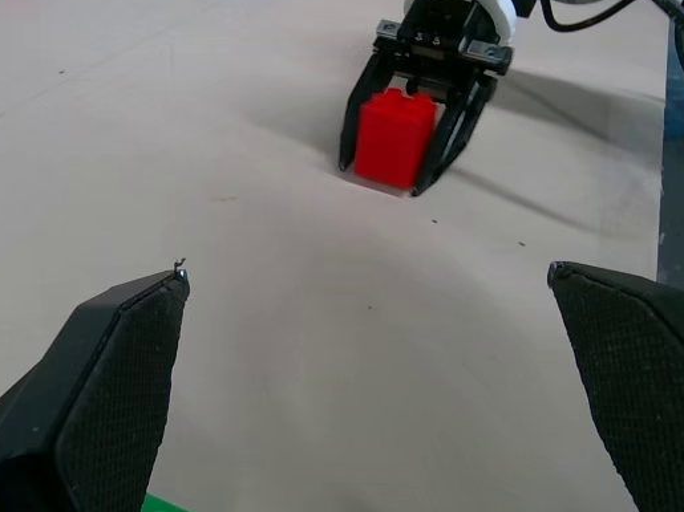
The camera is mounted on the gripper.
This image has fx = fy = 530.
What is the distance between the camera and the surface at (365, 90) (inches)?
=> about 12.1 inches
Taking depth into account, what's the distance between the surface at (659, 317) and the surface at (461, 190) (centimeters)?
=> about 23.5 centimeters
